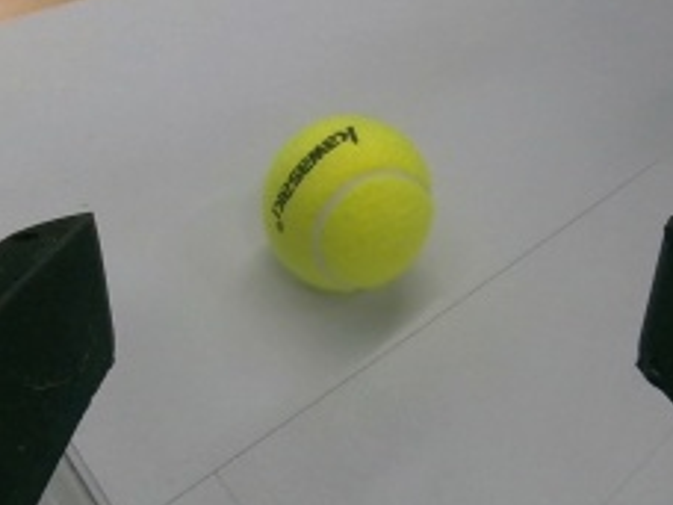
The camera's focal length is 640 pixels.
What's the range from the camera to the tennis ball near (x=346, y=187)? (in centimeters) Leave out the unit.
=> 22.0
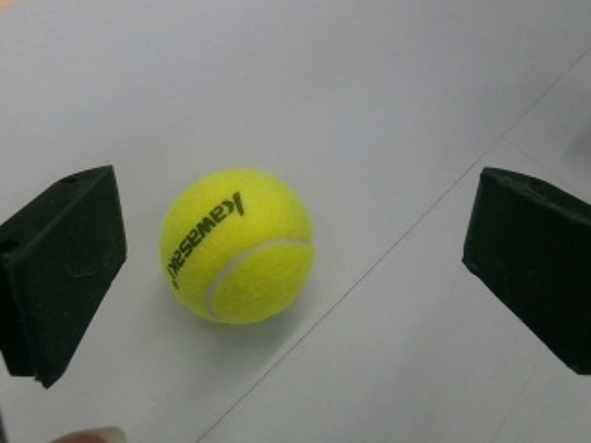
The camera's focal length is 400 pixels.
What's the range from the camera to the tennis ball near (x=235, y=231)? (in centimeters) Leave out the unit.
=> 14.5
